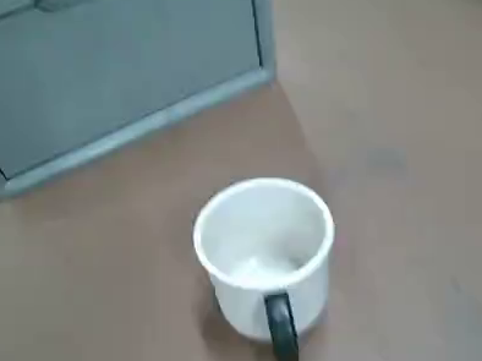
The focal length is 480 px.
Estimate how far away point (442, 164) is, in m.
0.455
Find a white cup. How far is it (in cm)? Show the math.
Pixel: (264, 233)
Edge pixels: (251, 338), (270, 178)
Apparent size = √((270 - 251)² + (338 - 178)²) = 161 px
Real size ≈ 11.8 cm
Depth = focal length · real size / apparent size = 480 · 11.8 / 161 = 35.2 cm
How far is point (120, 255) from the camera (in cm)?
43.5
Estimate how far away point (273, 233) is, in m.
0.377
